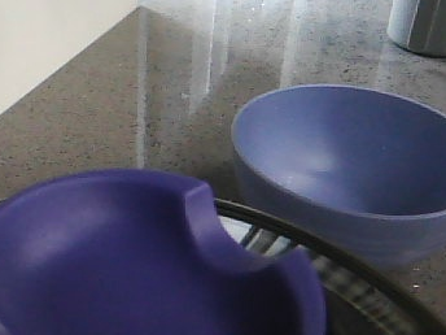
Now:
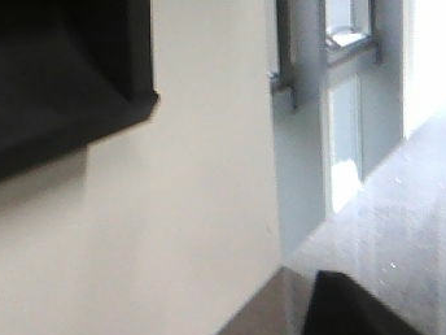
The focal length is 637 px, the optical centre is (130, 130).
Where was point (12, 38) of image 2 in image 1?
out of view
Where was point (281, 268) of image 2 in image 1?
[139, 7]
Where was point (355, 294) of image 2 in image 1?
on the gripper
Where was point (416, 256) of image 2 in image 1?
out of view
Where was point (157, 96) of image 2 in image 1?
out of view
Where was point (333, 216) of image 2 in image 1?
out of view
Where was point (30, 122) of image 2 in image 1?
out of view
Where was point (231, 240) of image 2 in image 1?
out of view
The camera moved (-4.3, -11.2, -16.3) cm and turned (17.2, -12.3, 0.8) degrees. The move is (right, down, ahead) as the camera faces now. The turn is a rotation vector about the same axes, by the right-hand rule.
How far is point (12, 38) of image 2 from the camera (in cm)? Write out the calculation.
In image 1: out of view, so can't triangulate
Depth ≈ 44.1 cm
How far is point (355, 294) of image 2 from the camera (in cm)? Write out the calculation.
In image 1: it moves with the camera, so can't triangulate
Depth ≈ 10.1 cm
